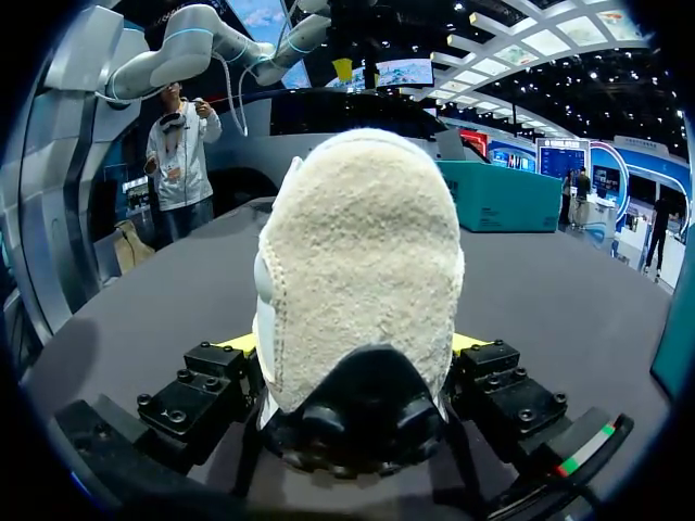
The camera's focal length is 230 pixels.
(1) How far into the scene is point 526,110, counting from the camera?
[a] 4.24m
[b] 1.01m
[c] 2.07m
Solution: [a]
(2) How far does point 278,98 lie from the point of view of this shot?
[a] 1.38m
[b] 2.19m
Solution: [b]
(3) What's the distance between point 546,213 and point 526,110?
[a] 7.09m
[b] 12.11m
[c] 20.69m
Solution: [a]
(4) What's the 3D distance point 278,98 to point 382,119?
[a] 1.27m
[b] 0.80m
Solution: [a]
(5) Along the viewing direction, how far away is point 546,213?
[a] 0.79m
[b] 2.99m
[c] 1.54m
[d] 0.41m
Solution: [d]
